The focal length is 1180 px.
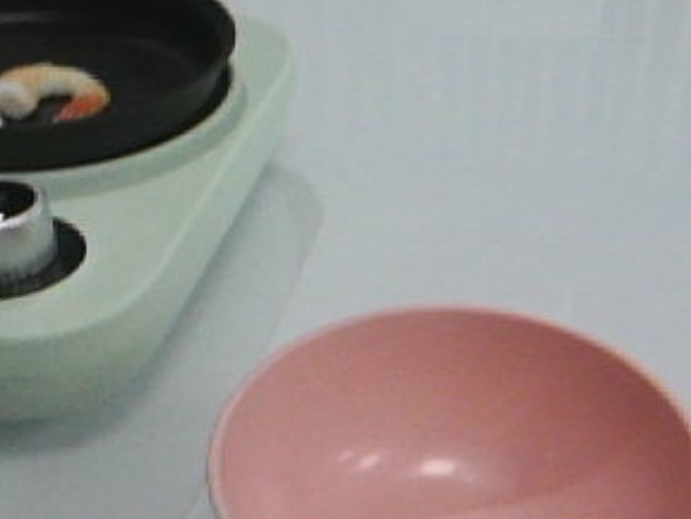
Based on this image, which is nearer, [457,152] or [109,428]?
[109,428]

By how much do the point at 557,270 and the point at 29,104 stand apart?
222 mm

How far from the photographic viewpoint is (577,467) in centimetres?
35.9

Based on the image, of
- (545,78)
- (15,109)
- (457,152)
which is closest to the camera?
(15,109)

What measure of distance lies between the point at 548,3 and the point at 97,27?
32.2cm

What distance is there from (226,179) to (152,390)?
84 millimetres

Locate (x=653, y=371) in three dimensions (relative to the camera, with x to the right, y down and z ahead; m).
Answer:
(0.117, 0.042, 0.438)

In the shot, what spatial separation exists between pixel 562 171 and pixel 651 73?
135 millimetres

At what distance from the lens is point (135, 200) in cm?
42.6

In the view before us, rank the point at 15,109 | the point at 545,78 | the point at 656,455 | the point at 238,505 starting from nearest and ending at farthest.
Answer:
the point at 238,505 → the point at 656,455 → the point at 15,109 → the point at 545,78

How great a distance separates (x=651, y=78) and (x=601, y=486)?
367 mm

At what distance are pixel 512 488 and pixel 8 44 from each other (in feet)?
1.006

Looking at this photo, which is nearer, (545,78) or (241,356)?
(241,356)

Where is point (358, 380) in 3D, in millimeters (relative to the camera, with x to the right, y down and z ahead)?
(4, 37, 363)

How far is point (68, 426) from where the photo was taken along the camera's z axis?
0.410 m

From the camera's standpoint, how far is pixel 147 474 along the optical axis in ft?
1.282

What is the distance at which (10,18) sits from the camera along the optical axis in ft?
1.802

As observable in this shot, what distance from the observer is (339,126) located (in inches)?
23.79

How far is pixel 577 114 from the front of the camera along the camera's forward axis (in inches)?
24.58

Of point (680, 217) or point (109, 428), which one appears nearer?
point (109, 428)

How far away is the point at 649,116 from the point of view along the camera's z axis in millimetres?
624

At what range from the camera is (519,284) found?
0.487m

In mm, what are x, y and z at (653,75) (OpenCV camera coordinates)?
(175, -104, 665)
